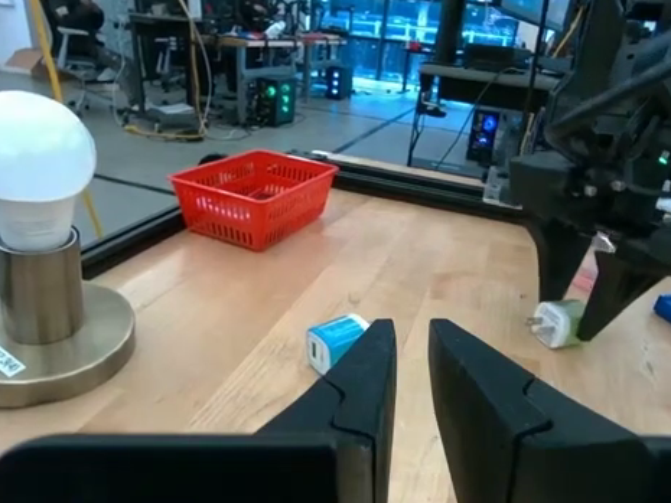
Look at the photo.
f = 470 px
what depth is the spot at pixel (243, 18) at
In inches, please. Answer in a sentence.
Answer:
Its depth is about 155.7 inches.
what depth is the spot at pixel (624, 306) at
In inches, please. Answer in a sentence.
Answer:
Its depth is about 12.3 inches.
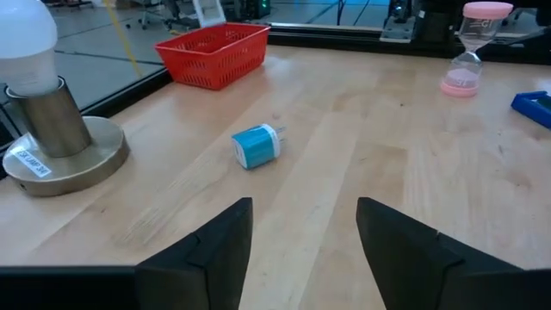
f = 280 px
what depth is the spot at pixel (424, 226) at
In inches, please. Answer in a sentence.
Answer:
Its depth is about 3.1 inches.
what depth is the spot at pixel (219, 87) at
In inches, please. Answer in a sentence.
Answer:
Its depth is about 15.4 inches.
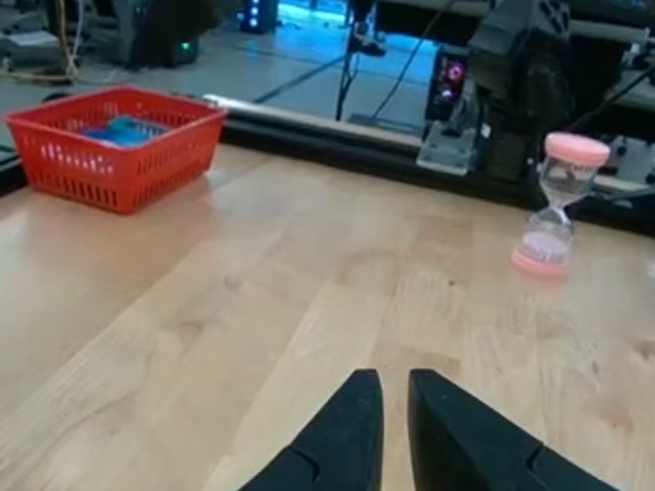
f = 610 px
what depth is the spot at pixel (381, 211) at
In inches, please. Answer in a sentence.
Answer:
Its depth is about 20.7 inches.
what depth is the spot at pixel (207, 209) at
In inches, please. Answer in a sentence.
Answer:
Its depth is about 19.0 inches.
